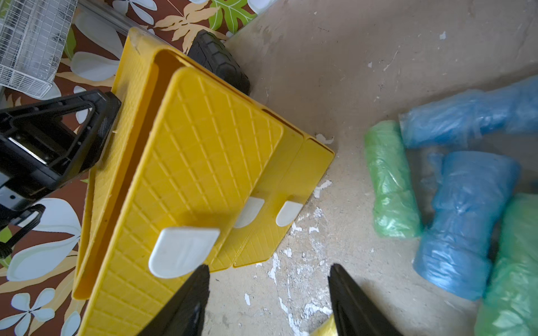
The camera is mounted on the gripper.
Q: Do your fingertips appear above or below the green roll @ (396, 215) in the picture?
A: In the picture, the fingertips are below the green roll @ (396, 215).
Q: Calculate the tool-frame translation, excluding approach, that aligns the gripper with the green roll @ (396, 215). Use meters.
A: To line the gripper up with the green roll @ (396, 215) in its own frame, it should move 0.115 m right and 0.024 m down.
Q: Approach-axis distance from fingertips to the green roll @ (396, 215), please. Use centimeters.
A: Still 7.3 cm.
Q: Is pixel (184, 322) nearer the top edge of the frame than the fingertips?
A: No.
